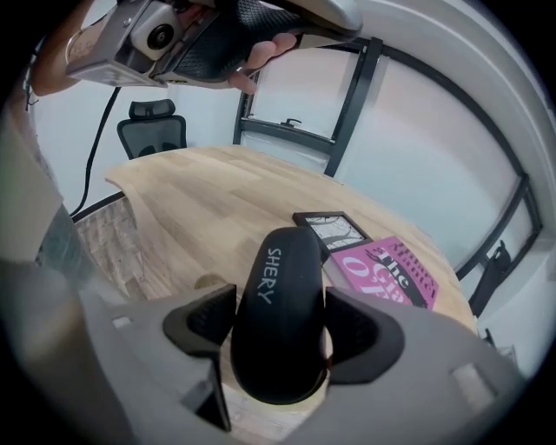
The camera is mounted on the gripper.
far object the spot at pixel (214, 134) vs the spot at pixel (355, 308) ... the spot at pixel (214, 134)
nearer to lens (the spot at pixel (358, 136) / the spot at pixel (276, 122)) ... the spot at pixel (358, 136)
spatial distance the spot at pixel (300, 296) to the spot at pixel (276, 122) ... 1247 millimeters
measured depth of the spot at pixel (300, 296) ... 85 millimeters
